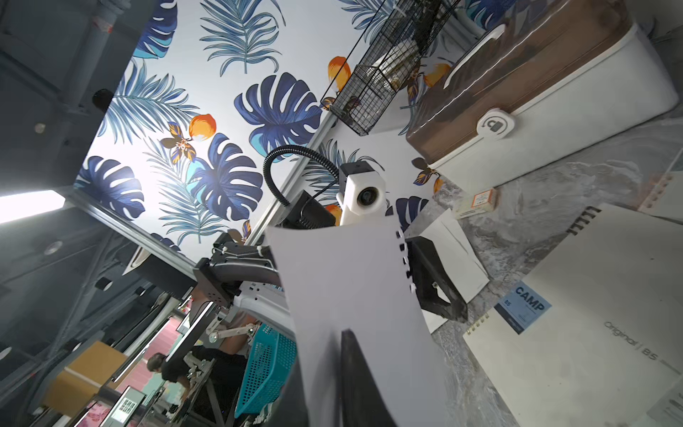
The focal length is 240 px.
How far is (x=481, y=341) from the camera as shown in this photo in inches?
15.01

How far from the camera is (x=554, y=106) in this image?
386 millimetres

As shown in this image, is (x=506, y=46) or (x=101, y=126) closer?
(x=506, y=46)

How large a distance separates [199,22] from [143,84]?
24.4 cm

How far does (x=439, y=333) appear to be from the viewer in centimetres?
46.0

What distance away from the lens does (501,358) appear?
0.34m

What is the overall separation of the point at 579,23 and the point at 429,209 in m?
0.51

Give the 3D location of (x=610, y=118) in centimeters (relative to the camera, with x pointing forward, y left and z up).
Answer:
(37.2, -43.5, 13.2)

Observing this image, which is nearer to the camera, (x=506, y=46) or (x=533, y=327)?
(x=533, y=327)

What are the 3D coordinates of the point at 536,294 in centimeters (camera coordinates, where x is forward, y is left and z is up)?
(35.0, -30.2, -11.6)

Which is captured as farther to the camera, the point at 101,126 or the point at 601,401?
the point at 101,126

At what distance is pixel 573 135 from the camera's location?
0.41 meters

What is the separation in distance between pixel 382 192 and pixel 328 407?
0.693 feet

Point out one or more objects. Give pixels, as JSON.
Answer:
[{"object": "white page", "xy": [350, 288]}]

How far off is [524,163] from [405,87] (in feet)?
1.29

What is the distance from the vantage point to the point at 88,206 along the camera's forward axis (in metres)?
0.80

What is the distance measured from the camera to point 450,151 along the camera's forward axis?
515 millimetres

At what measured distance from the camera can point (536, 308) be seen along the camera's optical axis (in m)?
0.34
